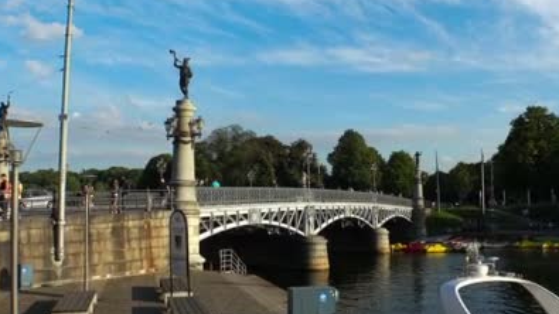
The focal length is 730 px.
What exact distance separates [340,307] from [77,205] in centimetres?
1467

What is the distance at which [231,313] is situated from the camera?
19639mm

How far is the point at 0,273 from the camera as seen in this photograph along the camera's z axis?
23.6 metres

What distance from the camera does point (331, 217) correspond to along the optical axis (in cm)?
6684

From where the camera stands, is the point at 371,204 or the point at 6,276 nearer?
the point at 6,276

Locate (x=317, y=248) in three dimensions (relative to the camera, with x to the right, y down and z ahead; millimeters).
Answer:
(3233, 7704, 61338)

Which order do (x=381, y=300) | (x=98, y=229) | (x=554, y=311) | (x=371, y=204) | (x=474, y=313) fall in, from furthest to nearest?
1. (x=371, y=204)
2. (x=381, y=300)
3. (x=474, y=313)
4. (x=98, y=229)
5. (x=554, y=311)

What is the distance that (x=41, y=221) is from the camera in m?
25.9

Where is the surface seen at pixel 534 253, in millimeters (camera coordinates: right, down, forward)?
(26340, 10043, 73917)

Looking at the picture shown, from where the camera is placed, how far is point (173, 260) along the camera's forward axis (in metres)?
23.0

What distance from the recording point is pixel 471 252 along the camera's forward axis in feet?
67.3

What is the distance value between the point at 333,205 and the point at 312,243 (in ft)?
14.6

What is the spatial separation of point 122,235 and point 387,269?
36900 mm

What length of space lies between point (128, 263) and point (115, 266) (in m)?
0.70

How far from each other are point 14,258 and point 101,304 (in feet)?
39.7

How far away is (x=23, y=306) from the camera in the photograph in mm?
20061

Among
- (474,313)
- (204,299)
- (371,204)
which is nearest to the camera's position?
(204,299)

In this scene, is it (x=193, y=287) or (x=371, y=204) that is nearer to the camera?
(x=193, y=287)

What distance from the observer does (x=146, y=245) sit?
3005 centimetres

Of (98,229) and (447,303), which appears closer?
(447,303)

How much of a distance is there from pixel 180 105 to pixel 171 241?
396 inches

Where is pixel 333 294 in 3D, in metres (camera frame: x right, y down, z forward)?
(1.32, 3.37, 17.74)

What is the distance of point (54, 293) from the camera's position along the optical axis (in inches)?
905
